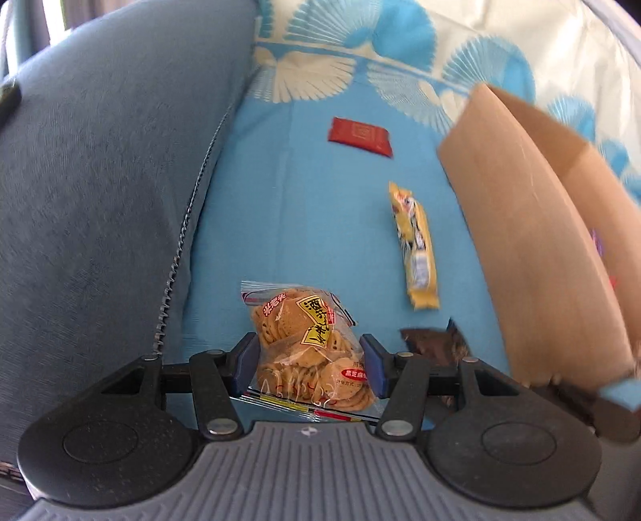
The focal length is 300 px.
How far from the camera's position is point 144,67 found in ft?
0.428

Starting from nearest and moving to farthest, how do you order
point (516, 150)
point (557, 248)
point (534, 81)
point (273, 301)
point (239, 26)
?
point (273, 301) → point (557, 248) → point (516, 150) → point (239, 26) → point (534, 81)

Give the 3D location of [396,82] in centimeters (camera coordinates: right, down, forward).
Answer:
(15.1, -33.0, 44.0)

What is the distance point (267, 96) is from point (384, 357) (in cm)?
39.6

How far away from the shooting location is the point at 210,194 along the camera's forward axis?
275mm

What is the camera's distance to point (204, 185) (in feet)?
0.842

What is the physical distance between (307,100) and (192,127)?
9.84 inches

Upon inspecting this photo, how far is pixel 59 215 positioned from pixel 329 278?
20.1cm

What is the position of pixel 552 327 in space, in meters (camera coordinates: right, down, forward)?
(0.199, 0.049, 0.183)

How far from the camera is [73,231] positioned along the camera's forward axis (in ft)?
0.282

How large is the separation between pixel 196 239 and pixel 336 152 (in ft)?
0.618

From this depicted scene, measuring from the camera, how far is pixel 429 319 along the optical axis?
241mm

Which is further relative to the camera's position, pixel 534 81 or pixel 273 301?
pixel 534 81

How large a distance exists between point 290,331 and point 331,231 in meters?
0.144

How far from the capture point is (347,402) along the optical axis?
0.127 metres

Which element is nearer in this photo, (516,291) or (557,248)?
(557,248)

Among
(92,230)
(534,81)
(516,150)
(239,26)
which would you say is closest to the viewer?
(92,230)

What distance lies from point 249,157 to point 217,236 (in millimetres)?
111

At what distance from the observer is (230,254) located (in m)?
0.243

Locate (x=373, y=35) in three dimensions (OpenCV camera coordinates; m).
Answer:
(0.107, -0.402, 0.391)

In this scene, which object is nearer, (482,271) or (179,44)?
(179,44)

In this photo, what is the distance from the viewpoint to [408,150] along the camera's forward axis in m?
0.360

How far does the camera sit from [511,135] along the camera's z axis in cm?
22.5
